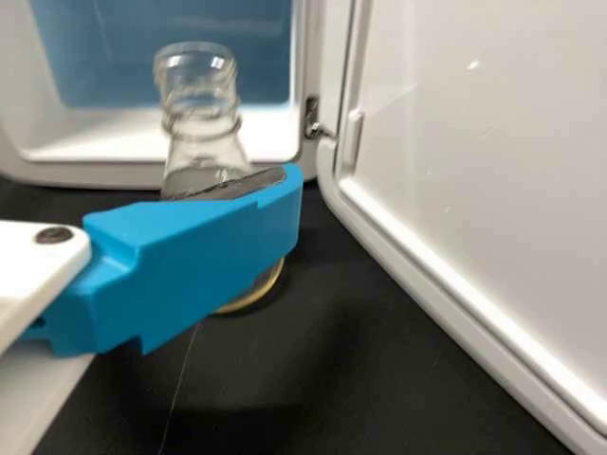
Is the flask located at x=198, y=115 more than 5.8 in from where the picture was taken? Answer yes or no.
Yes
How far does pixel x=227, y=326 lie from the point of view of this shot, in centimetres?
25.1 cm
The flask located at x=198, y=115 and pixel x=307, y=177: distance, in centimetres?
15.7 cm
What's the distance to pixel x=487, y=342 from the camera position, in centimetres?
21.1 cm
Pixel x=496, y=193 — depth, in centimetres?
18.9 cm
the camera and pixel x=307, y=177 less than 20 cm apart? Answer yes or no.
No
